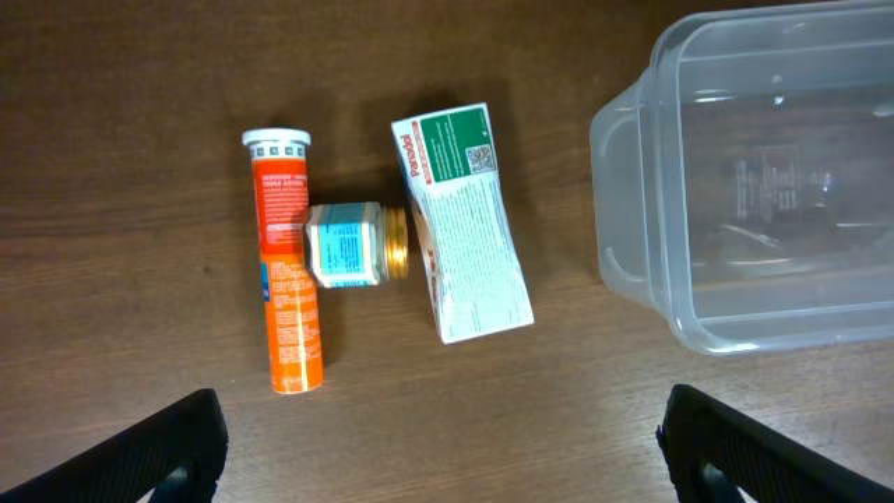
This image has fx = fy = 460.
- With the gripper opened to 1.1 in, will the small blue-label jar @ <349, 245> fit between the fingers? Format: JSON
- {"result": false}
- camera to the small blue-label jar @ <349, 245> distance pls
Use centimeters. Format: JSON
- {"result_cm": 22.5}
